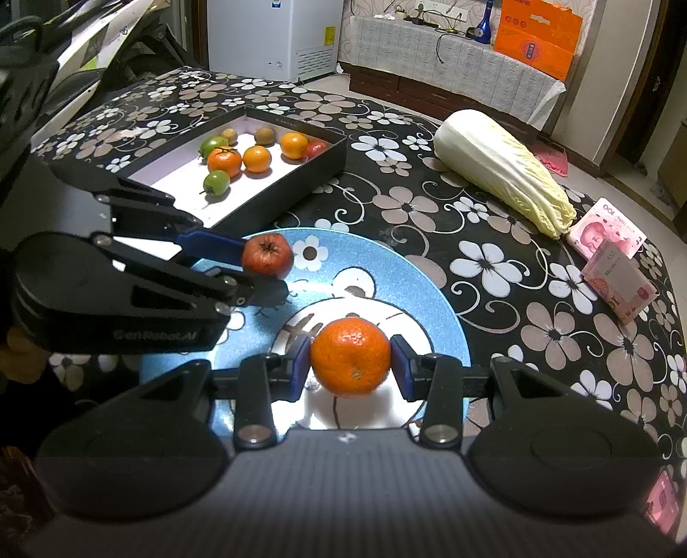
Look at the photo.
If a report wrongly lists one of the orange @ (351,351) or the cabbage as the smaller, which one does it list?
The cabbage
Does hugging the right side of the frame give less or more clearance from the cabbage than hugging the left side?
Less
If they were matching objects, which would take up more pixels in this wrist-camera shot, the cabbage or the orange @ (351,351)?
The orange
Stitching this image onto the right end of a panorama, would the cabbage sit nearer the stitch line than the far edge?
No
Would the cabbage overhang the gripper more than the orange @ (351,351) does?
Yes
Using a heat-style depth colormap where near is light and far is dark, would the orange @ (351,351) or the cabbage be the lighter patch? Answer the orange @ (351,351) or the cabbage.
The orange
